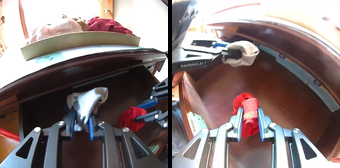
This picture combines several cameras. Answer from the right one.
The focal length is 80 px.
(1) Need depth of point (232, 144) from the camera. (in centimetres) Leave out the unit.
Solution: 17.5
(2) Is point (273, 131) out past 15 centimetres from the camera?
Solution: Nope
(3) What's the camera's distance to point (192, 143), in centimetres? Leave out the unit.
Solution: 3.9
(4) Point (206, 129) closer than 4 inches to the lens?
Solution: Yep
